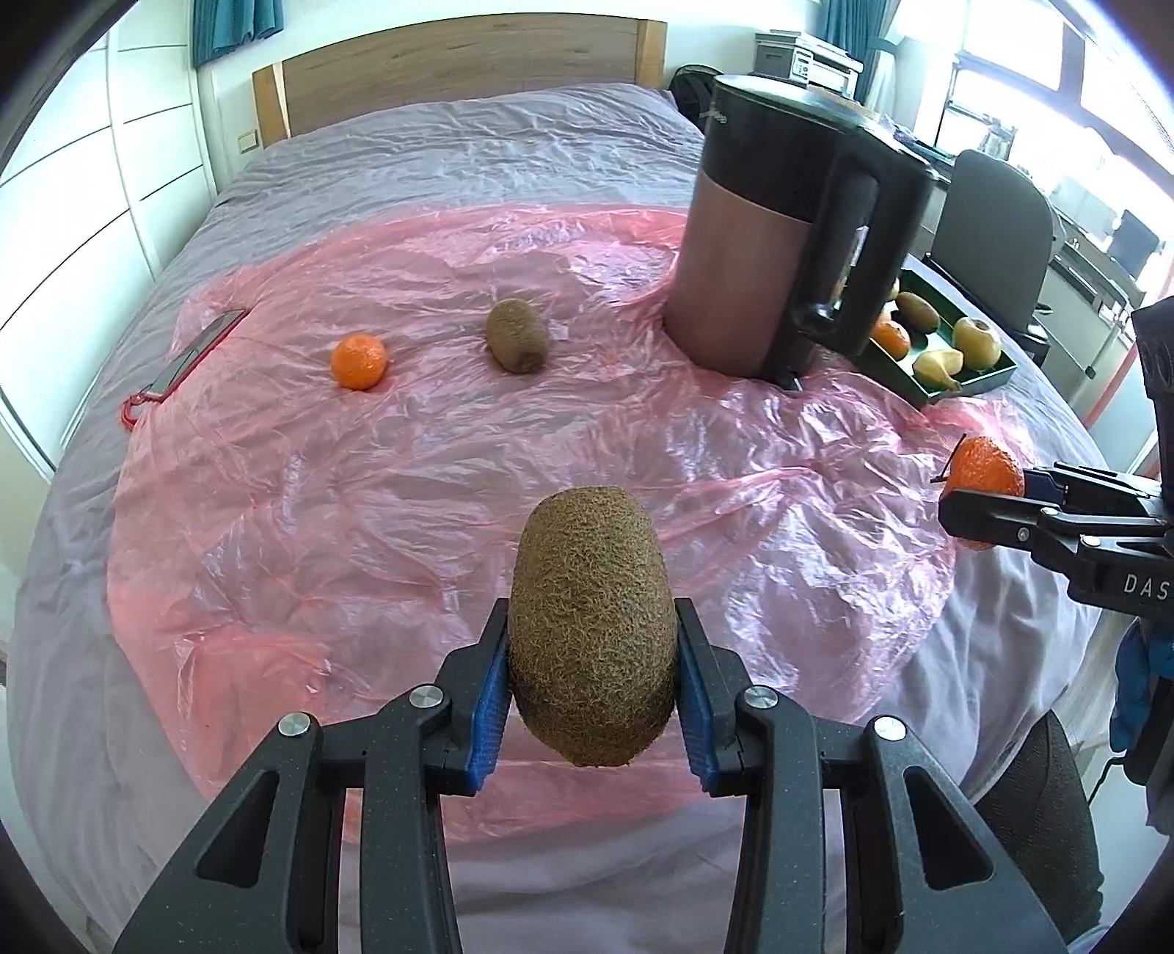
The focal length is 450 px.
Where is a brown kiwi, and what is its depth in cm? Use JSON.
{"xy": [591, 624], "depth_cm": 9.0}
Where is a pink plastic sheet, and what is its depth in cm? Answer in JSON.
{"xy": [456, 456], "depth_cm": 26.5}
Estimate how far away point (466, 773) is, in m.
0.063
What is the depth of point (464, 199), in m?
0.539
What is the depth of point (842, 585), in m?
0.217
